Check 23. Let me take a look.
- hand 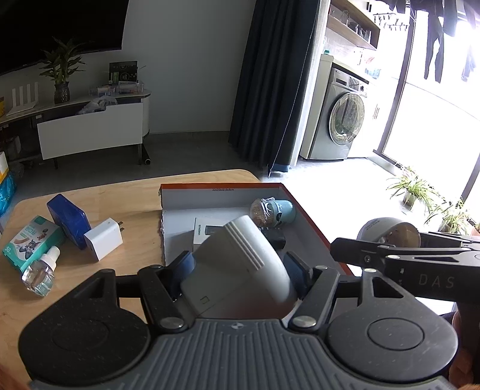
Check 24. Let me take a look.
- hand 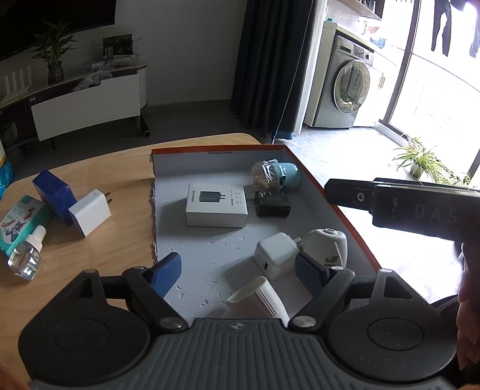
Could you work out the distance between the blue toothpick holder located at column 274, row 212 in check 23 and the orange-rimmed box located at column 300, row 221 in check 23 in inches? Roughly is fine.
2 inches or so.
